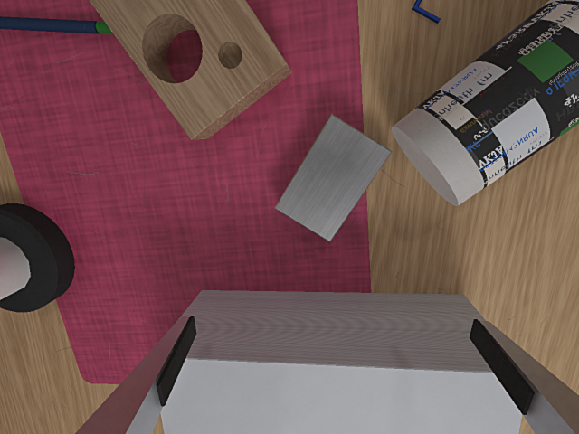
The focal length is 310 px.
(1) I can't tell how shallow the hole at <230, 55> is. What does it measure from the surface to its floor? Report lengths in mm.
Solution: 8 mm
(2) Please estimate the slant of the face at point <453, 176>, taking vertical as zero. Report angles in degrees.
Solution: 78 degrees
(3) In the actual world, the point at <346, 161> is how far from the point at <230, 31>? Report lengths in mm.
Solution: 99 mm
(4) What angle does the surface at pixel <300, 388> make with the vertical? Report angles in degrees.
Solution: 90 degrees
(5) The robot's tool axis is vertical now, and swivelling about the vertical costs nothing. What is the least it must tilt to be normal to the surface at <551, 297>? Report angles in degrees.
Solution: 0 degrees
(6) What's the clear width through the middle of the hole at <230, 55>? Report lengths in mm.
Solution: 14 mm
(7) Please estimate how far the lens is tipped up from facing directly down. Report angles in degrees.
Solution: 17 degrees
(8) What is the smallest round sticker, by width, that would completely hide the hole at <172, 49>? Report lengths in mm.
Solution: 37 mm
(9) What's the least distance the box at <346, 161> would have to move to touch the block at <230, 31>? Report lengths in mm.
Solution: 37 mm
